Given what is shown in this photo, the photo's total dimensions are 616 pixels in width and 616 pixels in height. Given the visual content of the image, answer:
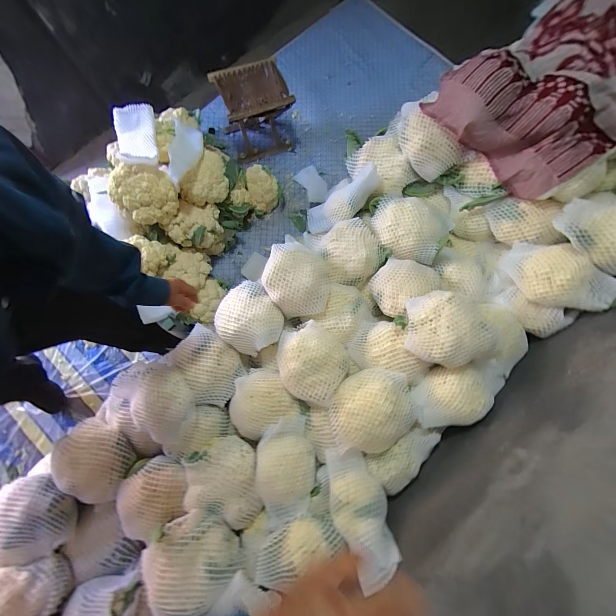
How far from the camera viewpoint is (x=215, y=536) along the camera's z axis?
67.9 cm

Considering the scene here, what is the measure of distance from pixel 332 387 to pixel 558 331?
640mm

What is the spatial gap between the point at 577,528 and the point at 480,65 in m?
0.966

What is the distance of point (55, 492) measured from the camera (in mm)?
741

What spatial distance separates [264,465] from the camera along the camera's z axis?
28.15 inches

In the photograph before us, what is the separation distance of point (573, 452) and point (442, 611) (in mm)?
352

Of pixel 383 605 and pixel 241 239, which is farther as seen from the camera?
pixel 241 239

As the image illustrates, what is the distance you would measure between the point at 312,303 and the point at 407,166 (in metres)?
0.546

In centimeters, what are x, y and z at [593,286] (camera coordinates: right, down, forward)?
(69.7, -5.3, 67.5)

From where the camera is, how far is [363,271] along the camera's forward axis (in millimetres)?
880

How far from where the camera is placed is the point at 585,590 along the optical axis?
1.164 ft

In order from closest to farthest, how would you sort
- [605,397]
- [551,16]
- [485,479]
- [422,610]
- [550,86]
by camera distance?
[422,610], [605,397], [485,479], [550,86], [551,16]

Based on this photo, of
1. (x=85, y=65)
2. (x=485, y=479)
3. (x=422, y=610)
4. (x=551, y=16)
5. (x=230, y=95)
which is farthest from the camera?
(x=85, y=65)

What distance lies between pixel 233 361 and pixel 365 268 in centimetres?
50.1

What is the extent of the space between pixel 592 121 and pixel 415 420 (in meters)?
0.878

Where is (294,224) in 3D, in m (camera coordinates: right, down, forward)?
(-0.059, -0.372, 1.202)

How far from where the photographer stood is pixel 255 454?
2.472 ft

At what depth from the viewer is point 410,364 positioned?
2.498 ft

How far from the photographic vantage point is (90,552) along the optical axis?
720 millimetres

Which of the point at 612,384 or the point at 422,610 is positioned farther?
the point at 612,384

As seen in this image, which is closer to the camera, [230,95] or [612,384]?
[612,384]

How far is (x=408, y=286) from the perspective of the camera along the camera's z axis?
2.616 ft

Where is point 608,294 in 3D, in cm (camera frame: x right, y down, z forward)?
(72.2, -3.3, 66.5)
